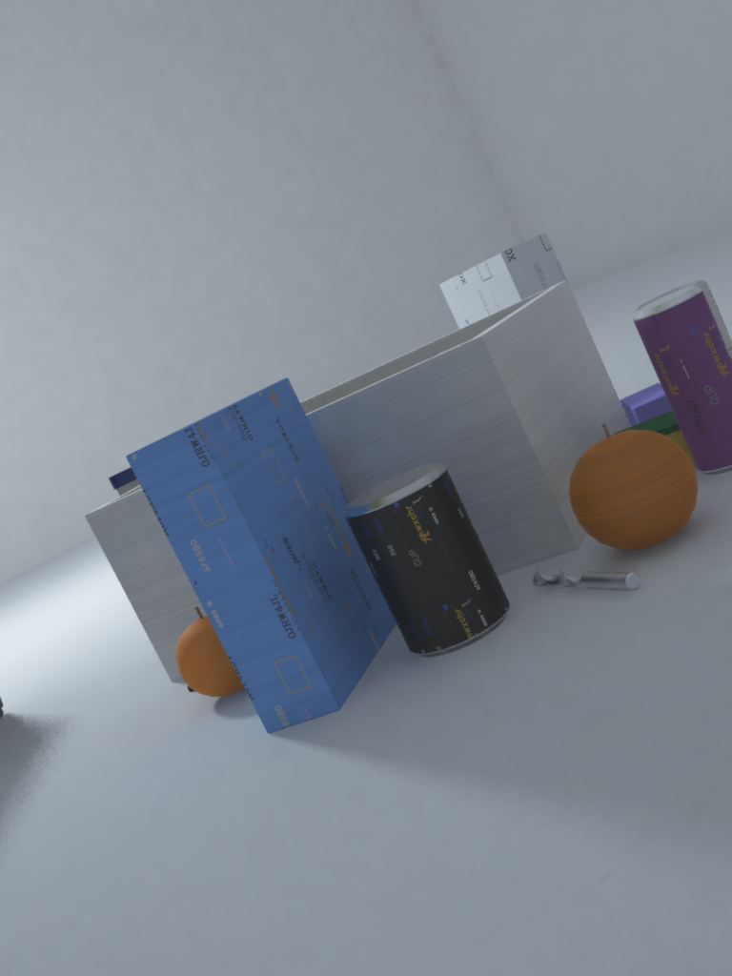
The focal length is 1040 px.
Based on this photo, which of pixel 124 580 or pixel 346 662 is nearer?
pixel 346 662

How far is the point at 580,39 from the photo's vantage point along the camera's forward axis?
3.65m

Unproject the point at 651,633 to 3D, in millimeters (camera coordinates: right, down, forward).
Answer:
(151, 77, 549)

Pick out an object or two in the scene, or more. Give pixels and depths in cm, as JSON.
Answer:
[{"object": "can", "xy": [428, 560], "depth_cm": 65.2}]

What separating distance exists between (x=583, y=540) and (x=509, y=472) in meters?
0.08

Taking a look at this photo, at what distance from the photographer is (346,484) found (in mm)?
808

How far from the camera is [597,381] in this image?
96.4 cm

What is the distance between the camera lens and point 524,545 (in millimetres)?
769

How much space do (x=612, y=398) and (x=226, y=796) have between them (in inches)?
22.25

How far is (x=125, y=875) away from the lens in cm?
56.3

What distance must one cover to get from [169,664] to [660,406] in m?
0.52

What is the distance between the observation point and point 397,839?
1.510 feet

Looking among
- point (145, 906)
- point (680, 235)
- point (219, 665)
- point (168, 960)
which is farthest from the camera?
point (680, 235)

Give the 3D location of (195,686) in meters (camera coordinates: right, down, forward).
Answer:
(-0.130, 0.152, 0.792)

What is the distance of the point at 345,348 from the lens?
3911mm

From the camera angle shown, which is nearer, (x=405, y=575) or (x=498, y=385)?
(x=405, y=575)

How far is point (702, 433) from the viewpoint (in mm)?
763

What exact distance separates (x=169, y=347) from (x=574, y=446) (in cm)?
292.4
